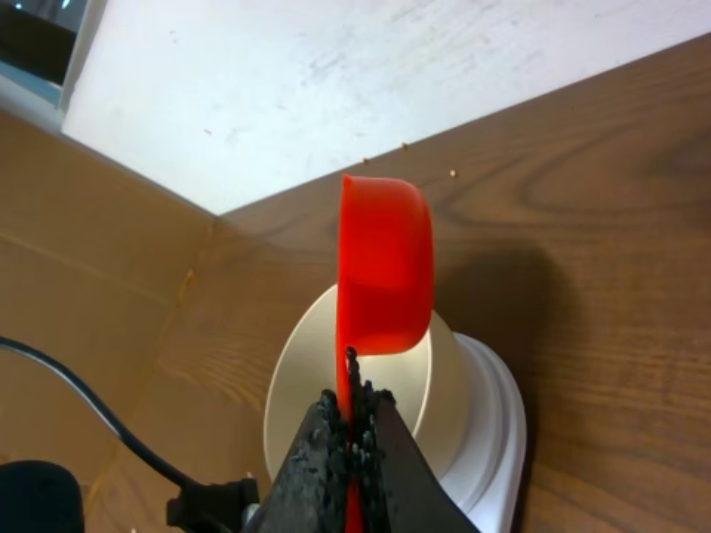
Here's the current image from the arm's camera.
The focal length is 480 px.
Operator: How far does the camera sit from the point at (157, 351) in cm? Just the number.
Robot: 98.5
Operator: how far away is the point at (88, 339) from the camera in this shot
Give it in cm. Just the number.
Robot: 91.4
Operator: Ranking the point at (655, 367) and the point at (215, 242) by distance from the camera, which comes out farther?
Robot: point at (215, 242)
